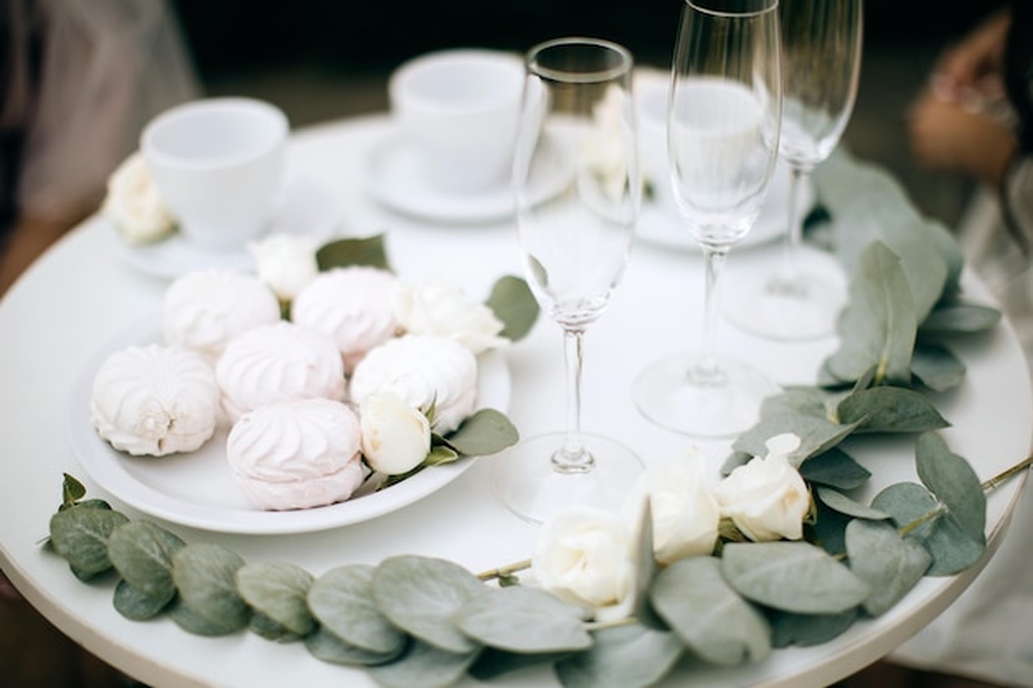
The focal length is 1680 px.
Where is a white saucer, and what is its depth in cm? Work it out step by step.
Pixel: (195, 258)
Opposite edges: (127, 263), (337, 208)
Span in pixels = sqrt((337 - 127)^2 + (263 - 208)^2) = 217 px
Actual span: about 13.0 cm
Depth = focal length * actual span / span in pixels = 1680 * 13.0 / 217 = 100.6 cm
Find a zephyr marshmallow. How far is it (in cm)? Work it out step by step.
Pixel: (296, 454)
Opposite edges: (228, 459), (358, 447)
Span in pixels = sqrt((358 - 228)^2 + (459 - 447)^2) = 131 px
Actual span: about 5.8 cm
Depth = focal length * actual span / span in pixels = 1680 * 5.8 / 131 = 74.4 cm
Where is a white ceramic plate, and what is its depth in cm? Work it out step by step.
Pixel: (213, 477)
Opposite edges: (81, 464), (467, 467)
Span in pixels = sqrt((467 - 81)^2 + (467 - 464)^2) = 386 px
Actual span: about 18.0 cm
Depth = focal length * actual span / span in pixels = 1680 * 18.0 / 386 = 78.3 cm
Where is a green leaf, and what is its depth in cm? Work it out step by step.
Pixel: (792, 578)
Opposite edges: (721, 561), (867, 594)
Span in pixels = sqrt((867 - 721)^2 + (594 - 561)^2) = 150 px
Actual span: about 6.2 cm
Depth = focal length * actual span / span in pixels = 1680 * 6.2 / 150 = 69.4 cm
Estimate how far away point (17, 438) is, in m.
0.829
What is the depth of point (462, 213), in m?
1.022
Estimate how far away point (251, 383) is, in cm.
78.6
